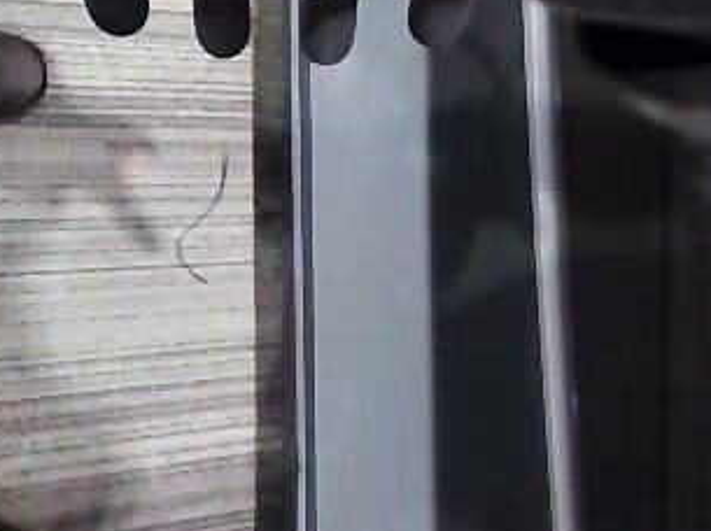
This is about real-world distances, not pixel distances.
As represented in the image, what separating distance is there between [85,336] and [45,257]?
0.235ft

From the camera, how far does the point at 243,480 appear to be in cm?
63.8

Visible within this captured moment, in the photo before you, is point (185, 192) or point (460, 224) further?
point (185, 192)

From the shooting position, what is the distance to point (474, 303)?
542 millimetres

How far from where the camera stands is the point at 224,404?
0.622 m

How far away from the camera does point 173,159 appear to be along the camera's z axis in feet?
1.903

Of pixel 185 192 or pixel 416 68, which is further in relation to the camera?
pixel 185 192

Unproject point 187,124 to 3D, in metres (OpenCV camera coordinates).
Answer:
(-0.141, -0.119, 0.581)

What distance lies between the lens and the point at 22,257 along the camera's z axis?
54.2cm

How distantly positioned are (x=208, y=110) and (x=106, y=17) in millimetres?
456

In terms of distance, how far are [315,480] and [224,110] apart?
306mm

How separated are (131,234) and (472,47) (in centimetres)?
30.7

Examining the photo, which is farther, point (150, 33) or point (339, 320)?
point (150, 33)

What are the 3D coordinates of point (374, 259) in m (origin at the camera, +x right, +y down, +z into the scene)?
(0.013, -0.005, 0.507)

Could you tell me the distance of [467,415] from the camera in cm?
54.7

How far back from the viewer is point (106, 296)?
57.0cm

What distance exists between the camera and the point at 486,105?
1.744 feet

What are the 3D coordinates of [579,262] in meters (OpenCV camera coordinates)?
(0.175, -0.004, 0.576)

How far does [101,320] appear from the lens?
571 mm

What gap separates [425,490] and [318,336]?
144mm

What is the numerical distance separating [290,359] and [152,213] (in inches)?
7.23
